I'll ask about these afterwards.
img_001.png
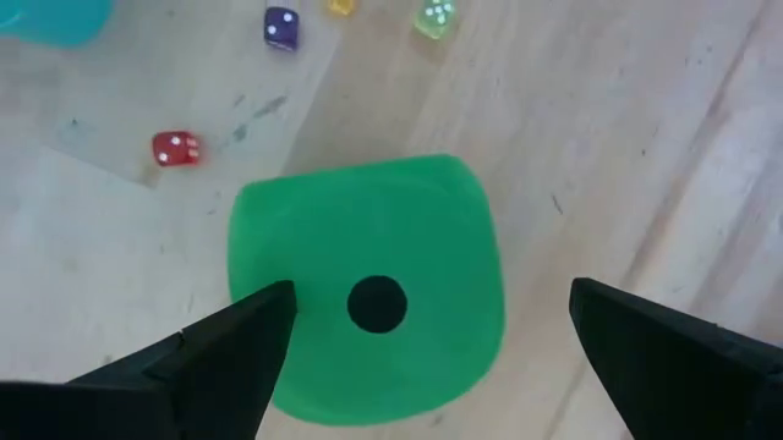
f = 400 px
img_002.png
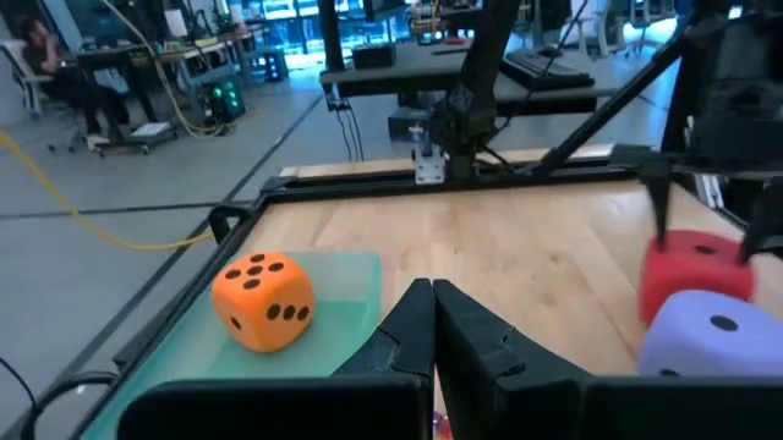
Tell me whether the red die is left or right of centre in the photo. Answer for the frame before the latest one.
left
